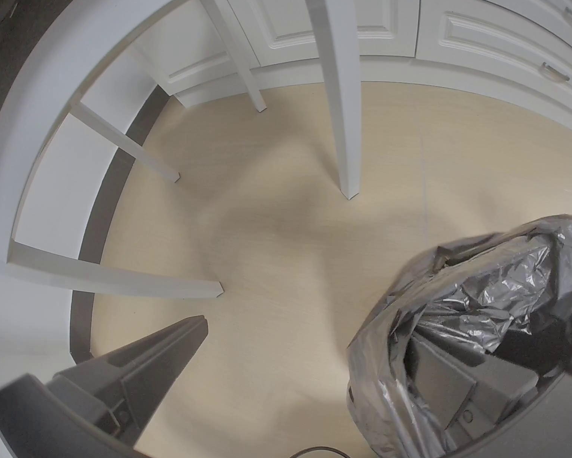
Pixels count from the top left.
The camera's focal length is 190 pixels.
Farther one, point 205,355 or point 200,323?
Point 205,355
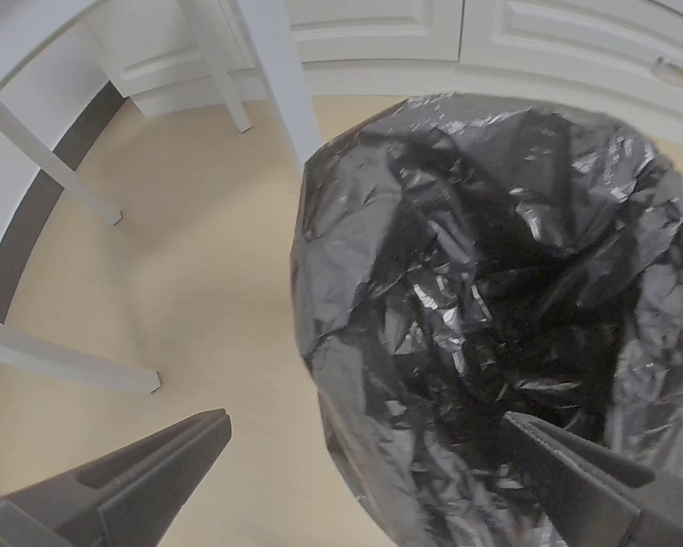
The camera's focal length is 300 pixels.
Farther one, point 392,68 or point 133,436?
Point 392,68
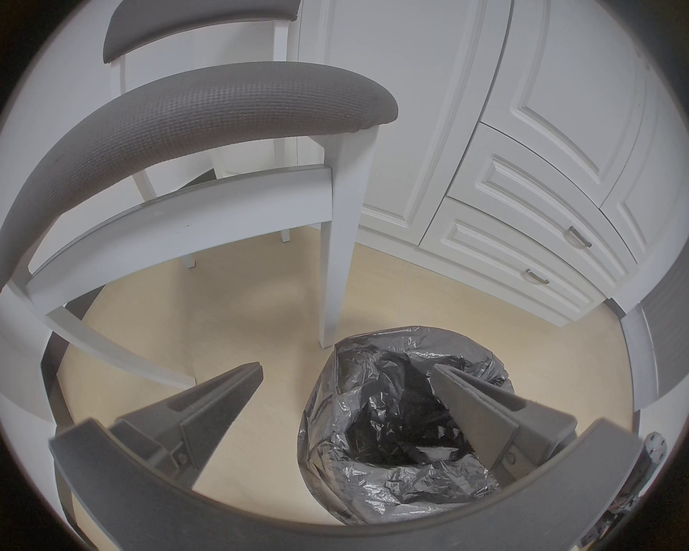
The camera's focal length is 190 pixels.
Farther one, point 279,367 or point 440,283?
Point 440,283
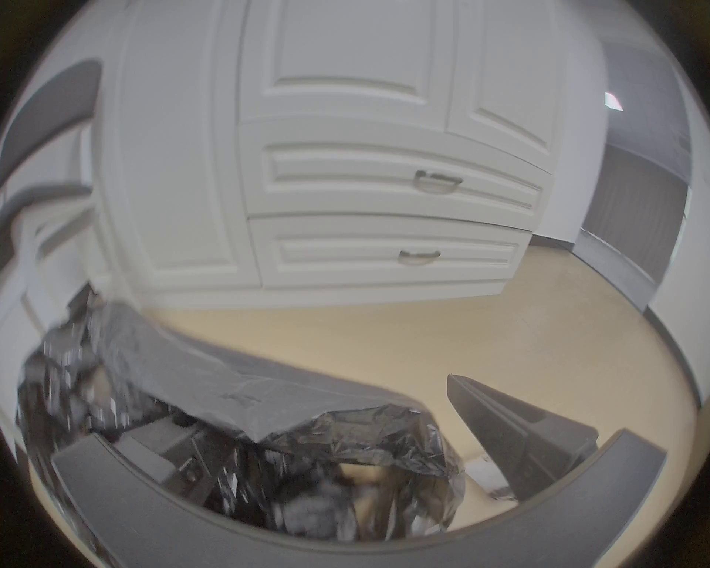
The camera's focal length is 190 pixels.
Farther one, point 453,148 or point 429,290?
Point 429,290
